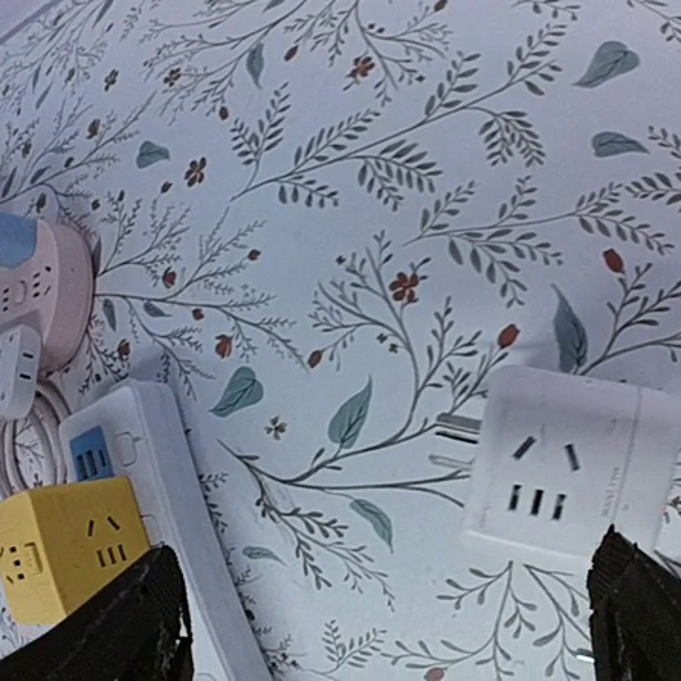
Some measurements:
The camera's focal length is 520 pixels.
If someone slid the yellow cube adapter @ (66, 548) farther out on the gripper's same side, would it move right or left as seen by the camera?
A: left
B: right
A
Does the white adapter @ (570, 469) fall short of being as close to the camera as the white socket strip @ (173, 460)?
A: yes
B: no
B
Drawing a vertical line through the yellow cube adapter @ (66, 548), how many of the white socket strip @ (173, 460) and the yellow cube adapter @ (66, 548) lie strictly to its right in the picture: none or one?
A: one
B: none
A
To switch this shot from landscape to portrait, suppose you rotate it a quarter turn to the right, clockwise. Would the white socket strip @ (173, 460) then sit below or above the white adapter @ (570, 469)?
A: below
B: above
B
